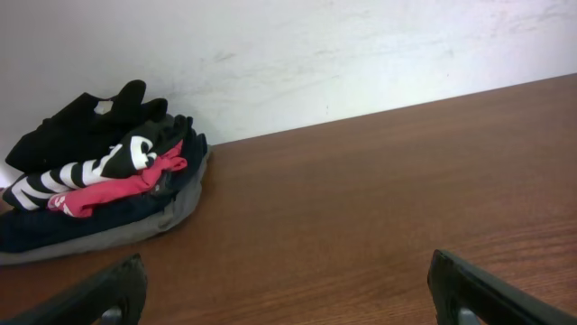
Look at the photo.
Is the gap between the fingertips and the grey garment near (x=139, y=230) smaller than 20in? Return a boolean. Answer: true
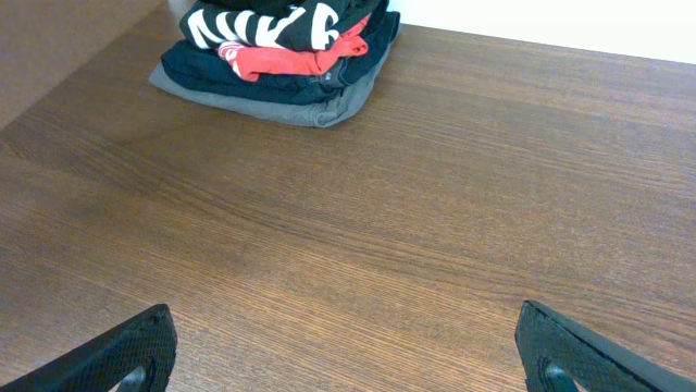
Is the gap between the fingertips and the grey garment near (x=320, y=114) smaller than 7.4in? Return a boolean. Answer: false
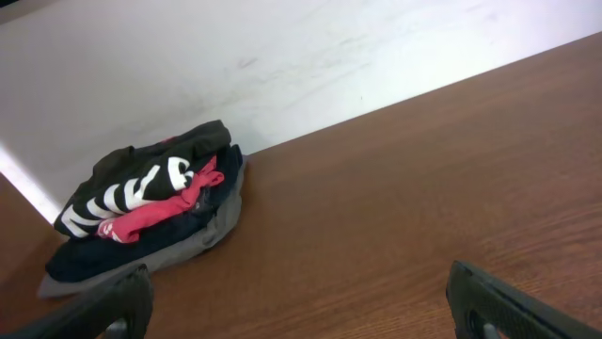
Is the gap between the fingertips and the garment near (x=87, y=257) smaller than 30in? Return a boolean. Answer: true
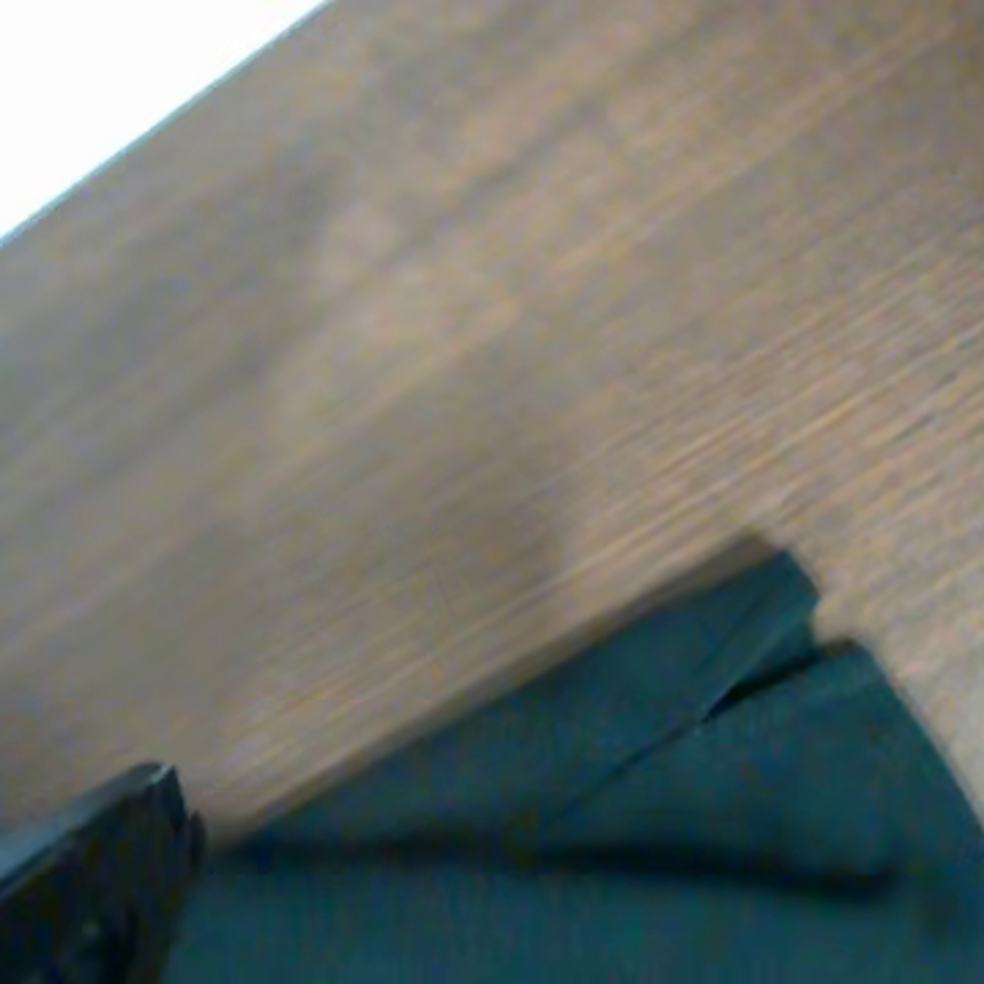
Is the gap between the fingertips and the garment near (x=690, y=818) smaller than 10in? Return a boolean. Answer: true
